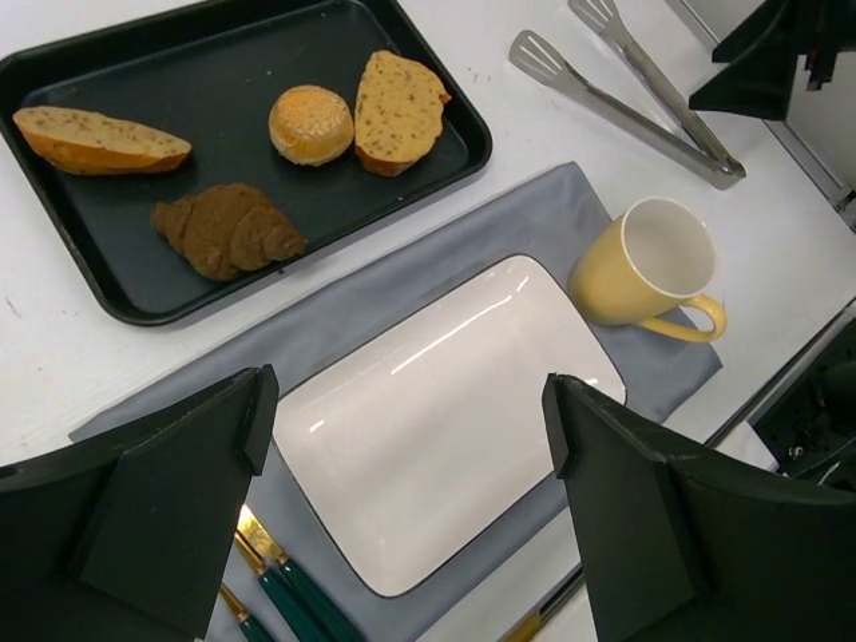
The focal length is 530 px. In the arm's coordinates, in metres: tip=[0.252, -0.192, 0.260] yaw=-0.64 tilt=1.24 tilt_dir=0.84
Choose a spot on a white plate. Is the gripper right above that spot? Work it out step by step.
White plate: at (411, 442)
Spot straight below the gripper: (336, 461)
Error right in the image ≈ 0.051 m
Error up in the image ≈ 0.015 m
Image right, in the arm's axes = (cos(yaw), sin(yaw)) = (cos(-0.64), sin(-0.64)) = (0.802, -0.597)
Image up, in the arm's axes = (-sin(yaw), cos(yaw)) = (0.597, 0.802)
Move = error right × image right + error up × image up = 0.051 × (0.802, -0.597) + 0.015 × (0.597, 0.802) = (0.050, -0.018) m
New position = tip + move = (0.252, -0.192) + (0.050, -0.018) = (0.302, -0.210) m
Length of the move = √(0.050² + (-0.018)²) = 0.053 m
Lined up (within 0.02 m)? 0.053 ≥ 0.02, so no
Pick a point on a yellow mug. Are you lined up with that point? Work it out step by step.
Yellow mug: at (613, 280)
Spot straight below the gripper: (336, 461)
Error right in the image ≈ 0.189 m
Error up in the image ≈ 0.131 m
Image right, in the arm's axes = (cos(yaw), sin(yaw)) = (cos(-0.64), sin(-0.64)) = (0.802, -0.597)
Image up, in the arm's axes = (-sin(yaw), cos(yaw)) = (0.597, 0.802)
Move = error right × image right + error up × image up = 0.189 × (0.802, -0.597) + 0.131 × (0.597, 0.802) = (0.230, -0.008) m
New position = tip + move = (0.252, -0.192) + (0.230, -0.008) = (0.482, -0.200) m
Length of the move = √(0.230² + (-0.008)²) = 0.230 m
Lined up (within 0.02 m)? 0.230 ≥ 0.02, so no
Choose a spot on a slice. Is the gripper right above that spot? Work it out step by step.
Slice: at (403, 96)
Spot straight below the gripper: (336, 461)
Error right in the image ≈ 0.036 m
Error up in the image ≈ 0.307 m
Image right, in the arm's axes = (cos(yaw), sin(yaw)) = (cos(-0.64), sin(-0.64)) = (0.802, -0.597)
Image up, in the arm's axes = (-sin(yaw), cos(yaw)) = (0.597, 0.802)
Move = error right × image right + error up × image up = 0.036 × (0.802, -0.597) + 0.307 × (0.597, 0.802) = (0.212, 0.225) m
New position = tip + move = (0.252, -0.192) + (0.212, 0.225) = (0.464, 0.033) m
Length of the move = √(0.212² + 0.225²) = 0.309 m
Lined up (within 0.02 m)? 0.309 ≥ 0.02, so no
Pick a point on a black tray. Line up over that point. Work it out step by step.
Black tray: at (197, 72)
Spot straight below the gripper: (336, 461)
Error right in the image ≈ -0.137 m
Error up in the image ≈ 0.315 m
Image right, in the arm's axes = (cos(yaw), sin(yaw)) = (cos(-0.64), sin(-0.64)) = (0.802, -0.597)
Image up, in the arm's axes = (-sin(yaw), cos(yaw)) = (0.597, 0.802)
Move = error right × image right + error up × image up = -0.137 × (0.802, -0.597) + 0.315 × (0.597, 0.802) = (0.078, 0.334) m
New position = tip + move = (0.252, -0.192) + (0.078, 0.334) = (0.330, 0.142) m
Length of the move = √(0.078² + 0.334²) = 0.343 m
Lined up to begin with (within 0.02 m)? 0.343 ≥ 0.02, so no
